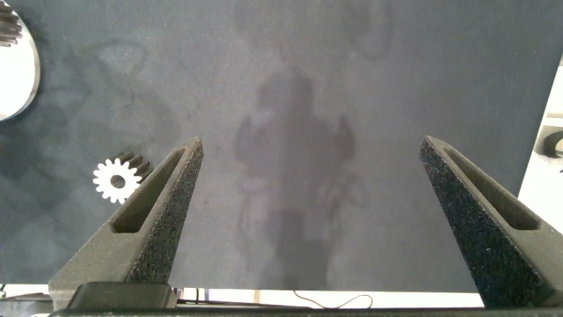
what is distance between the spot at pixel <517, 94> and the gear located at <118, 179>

About 44.4 centimeters.

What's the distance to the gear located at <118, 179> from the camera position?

About 30.2 centimeters.

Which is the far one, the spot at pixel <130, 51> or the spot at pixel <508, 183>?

The spot at pixel <508, 183>.

